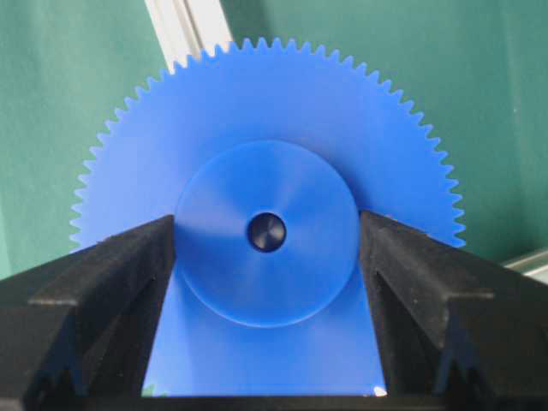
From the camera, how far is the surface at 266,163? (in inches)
The distance from the camera to the surface at 266,163 is 6.2 inches.
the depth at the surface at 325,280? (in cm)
Looking through the camera, the surface at 325,280 is about 16.1 centimetres away.
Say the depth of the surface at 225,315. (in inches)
The distance from the camera to the surface at 225,315 is 6.4 inches.
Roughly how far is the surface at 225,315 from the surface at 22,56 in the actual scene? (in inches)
The segment joining the surface at 225,315 and the surface at 22,56 has a length of 5.8 inches.
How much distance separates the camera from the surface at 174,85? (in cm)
The surface at 174,85 lies at roughly 16.5 centimetres from the camera.
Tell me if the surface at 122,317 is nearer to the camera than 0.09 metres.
No
